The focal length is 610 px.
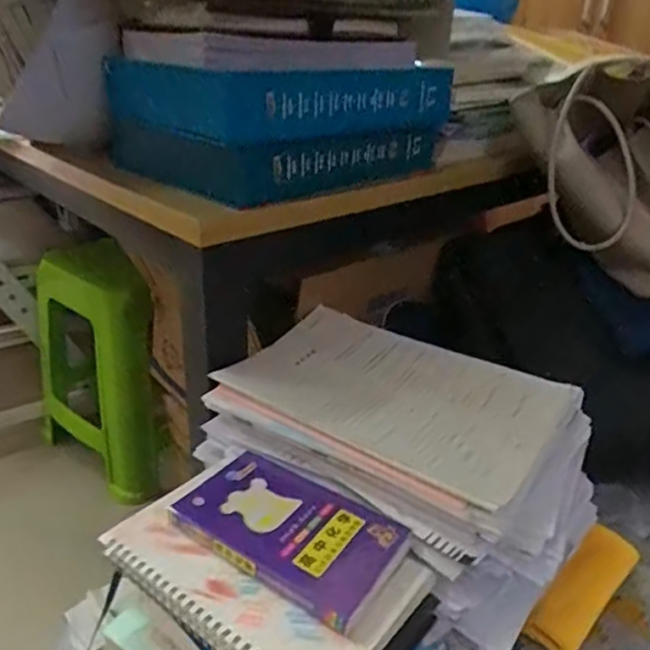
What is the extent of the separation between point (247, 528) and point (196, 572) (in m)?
0.049

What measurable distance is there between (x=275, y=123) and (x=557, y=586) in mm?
497

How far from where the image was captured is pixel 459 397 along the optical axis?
0.591m

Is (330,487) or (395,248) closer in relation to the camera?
(330,487)

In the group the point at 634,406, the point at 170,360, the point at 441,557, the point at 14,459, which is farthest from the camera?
the point at 14,459

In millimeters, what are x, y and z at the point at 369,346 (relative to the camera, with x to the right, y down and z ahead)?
(49, 24, 666)

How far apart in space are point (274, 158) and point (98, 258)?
26.36 inches

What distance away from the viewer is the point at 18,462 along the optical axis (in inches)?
55.54

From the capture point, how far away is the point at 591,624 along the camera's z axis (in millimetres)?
534

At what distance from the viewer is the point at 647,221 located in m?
0.751

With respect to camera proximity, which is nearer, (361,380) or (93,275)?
(361,380)

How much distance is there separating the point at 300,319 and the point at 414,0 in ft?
1.206

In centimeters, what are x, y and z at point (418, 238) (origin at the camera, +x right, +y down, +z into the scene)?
(12.0, -11.2, 77.9)

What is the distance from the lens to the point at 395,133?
26.55 inches

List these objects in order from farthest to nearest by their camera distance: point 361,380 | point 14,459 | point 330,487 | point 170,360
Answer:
1. point 14,459
2. point 170,360
3. point 361,380
4. point 330,487

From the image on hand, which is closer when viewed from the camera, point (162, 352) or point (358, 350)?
point (358, 350)

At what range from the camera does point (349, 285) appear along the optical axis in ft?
2.529

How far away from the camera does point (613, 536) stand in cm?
60.6

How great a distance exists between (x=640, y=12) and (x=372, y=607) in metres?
1.782

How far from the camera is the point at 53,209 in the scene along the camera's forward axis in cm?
120.7

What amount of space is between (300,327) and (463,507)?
12.15 inches

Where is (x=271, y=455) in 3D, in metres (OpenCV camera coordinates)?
(-0.048, 0.118, 0.549)

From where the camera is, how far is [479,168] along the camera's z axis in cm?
78.6
